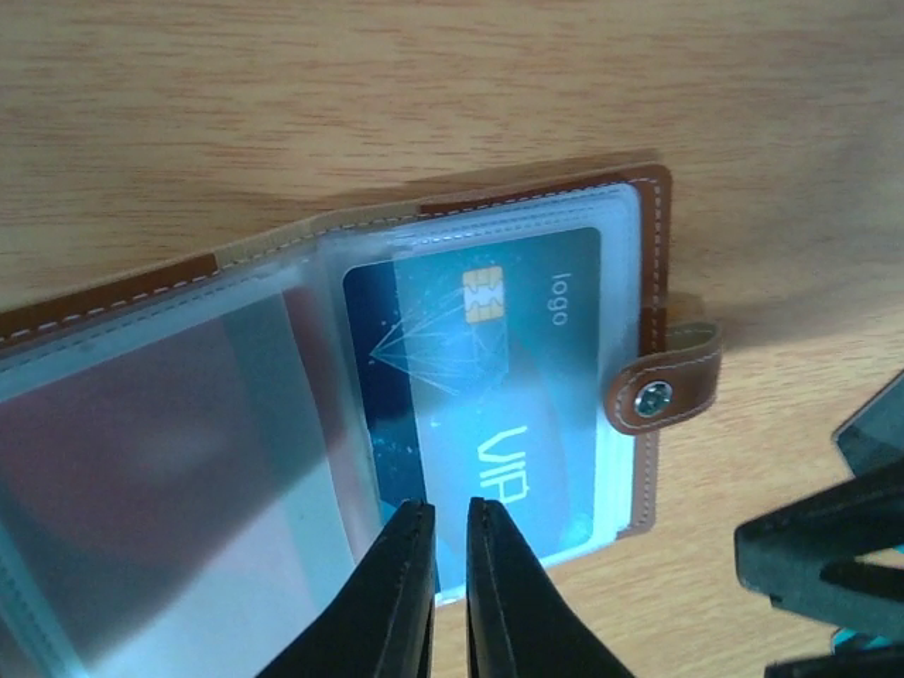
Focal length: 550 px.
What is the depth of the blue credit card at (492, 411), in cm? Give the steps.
Actual size ~ 5.2 cm
Edge pixels: (371, 433), (597, 393)
Apparent size = sqrt((597 - 371)**2 + (433 - 393)**2) = 230 px
Depth = focal length * actual size / apparent size = 550 * 5.2 / 230 = 12.4 cm
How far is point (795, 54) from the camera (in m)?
0.124
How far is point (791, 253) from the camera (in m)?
0.145
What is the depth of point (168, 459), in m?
0.087
